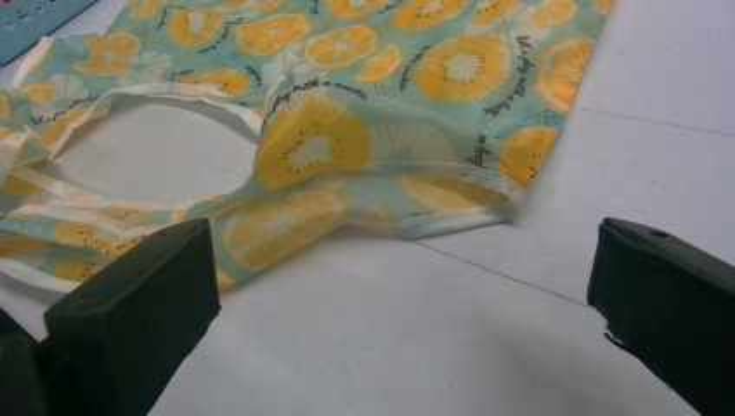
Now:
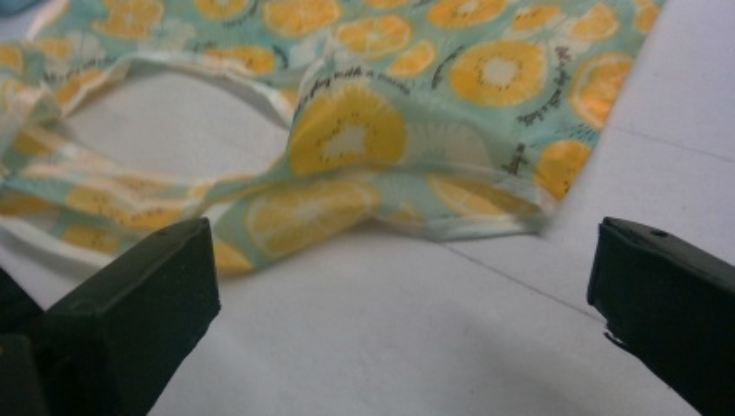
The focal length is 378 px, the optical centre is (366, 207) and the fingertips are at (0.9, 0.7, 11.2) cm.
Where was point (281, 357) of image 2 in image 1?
[266, 368]
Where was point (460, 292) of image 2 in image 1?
[436, 287]
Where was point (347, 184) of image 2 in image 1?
[319, 192]
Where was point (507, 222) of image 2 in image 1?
[478, 214]
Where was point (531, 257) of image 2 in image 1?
[504, 246]
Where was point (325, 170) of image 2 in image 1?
[297, 181]
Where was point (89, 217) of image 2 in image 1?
[76, 251]
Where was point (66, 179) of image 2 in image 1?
[52, 216]
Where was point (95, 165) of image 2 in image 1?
[81, 200]
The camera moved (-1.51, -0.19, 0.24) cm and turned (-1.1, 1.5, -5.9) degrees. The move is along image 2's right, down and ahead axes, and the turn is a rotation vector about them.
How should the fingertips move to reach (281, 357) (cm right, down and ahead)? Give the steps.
Match in image 1: (266, 368)
Lens distortion: small
Without the rotation = (266, 368) rotated by (1.1, -1.5, 5.9) degrees = (240, 349)
Disparity in x = 240 - 281 = -41 px
Pixels from centre = 240 - 366 = -126 px
Depth = (focal length * move right - pixels from centre * move ahead) / disparity = (378 * (-1.51) - (-126) * 0.24) / (-41) = (-570.78 - (-30.24)) / (-41) = -540.54 / (-41) = 13.2 cm
Right of the camera = (x - centre x) * depth / focal length = (281 - 366) * 13.2 / 378 = -3.0 cm
Down from the camera = (y - centre y) * depth / focal length = (357 - 207) * 13.2 / 378 = 5.2 cm
Offset = (right, down, depth) - fingertips = (-3.0, 5.2, 13.2) - (0.9, 0.7, 11.2) = (-3.9, 4.5, 2.0) cm
If I closed now, would that point be between the fingertips? no
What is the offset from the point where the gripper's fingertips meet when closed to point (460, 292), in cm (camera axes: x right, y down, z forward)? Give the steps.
Match in image 1: (436, 287)
Lens distortion: small
Without the rotation = (436, 287) rotated by (1.1, -1.5, 5.9) degrees = (417, 285)
Disparity in x = 417 - 460 = -43 px
Pixels from centre = 417 - 366 = 51 px
Depth = (focal length * move right - pixels from centre * move ahead) / disparity = (378 * (-1.51) - 51 * 0.24) / (-43) = (-570.78 - 12.24) / (-43) = -583.02 / (-43) = 13.6 cm
Right of the camera = (x - centre x) * depth / focal length = (460 - 366) * 13.6 / 378 = 3.4 cm
Down from the camera = (y - centre y) * depth / focal length = (292 - 207) * 13.6 / 378 = 3.1 cm
Offset = (right, down, depth) - fingertips = (3.4, 3.1, 13.6) - (0.9, 0.7, 11.2) = (2.5, 2.4, 2.4) cm
If I closed now, would that point be between the fingertips? no
